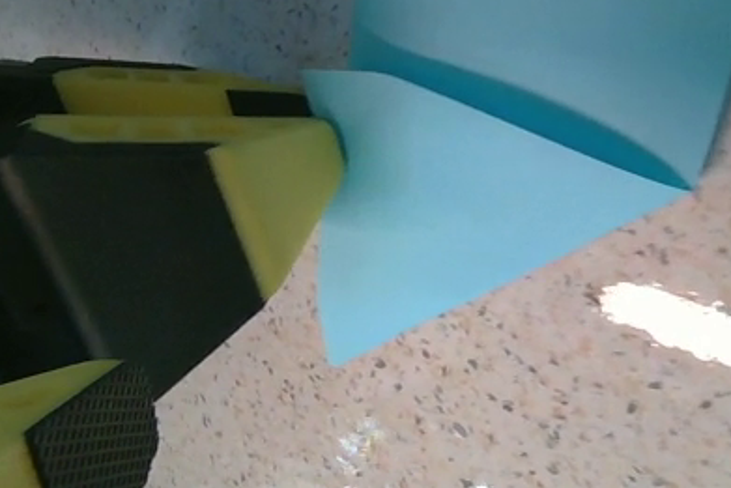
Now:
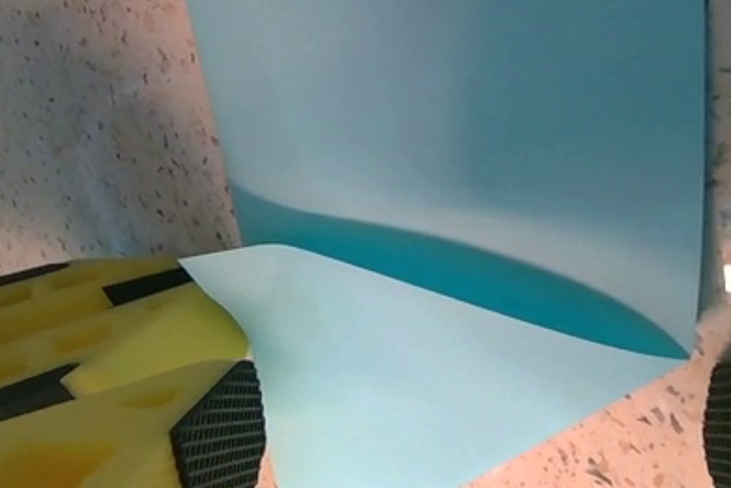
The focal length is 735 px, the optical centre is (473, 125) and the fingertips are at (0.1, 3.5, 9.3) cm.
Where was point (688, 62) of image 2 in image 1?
out of view
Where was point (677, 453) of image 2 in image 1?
[659, 282]
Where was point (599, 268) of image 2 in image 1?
[636, 124]
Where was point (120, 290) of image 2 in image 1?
[241, 99]
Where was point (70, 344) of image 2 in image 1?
[208, 131]
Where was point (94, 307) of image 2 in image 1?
[220, 107]
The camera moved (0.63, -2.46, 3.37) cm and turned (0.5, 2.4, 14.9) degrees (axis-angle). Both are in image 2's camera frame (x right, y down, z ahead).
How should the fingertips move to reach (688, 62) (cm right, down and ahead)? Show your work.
Same point in image 1: out of view, so can't triangulate
Depth by eye ≈ 8.1 cm
Right of the camera = (x − centre x) × depth / focal length = (688 − 473) × 8.1 / 735 = 2.4 cm
Down from the camera = (y − centre y) × depth / focal length = (62 − 125) × 8.1 / 735 = -0.7 cm
Offset = (right, down, depth) − fingertips = (2.4, -0.7, 8.1) − (0.1, 3.5, 9.3) = (2.3, -4.2, -1.2) cm
Between the fingers? no
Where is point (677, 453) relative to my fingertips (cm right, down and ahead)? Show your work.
Same point in image 1: (659, 282)
Lens distortion: small
With the camera's turn undone = (659, 282) rotated by (-0.5, -2.4, -14.9) degrees = (662, 238)
Parallax in y = 238 − 453 = -215 px
Pixels from centre = 238 − 125 = 113 px
Depth = (focal length × move down − pixels from centre × move ahead) / parallax = (735 × (-2.46) − 113 × 3.37) / (-215) = (-1808.1 − 380.81) / (-215) = -2188.91 / (-215) = 10.2 cm
Right of the camera = (x − centre x) × depth / focal length = (677 − 473) × 10.2 / 735 = 2.8 cm
Down from the camera = (y − centre y) × depth / focal length = (453 − 125) × 10.2 / 735 = 4.6 cm
Offset = (right, down, depth) − fingertips = (2.8, 4.6, 10.2) − (0.1, 3.5, 9.3) = (2.7, 1.1, 0.9) cm
Between the fingers? maybe
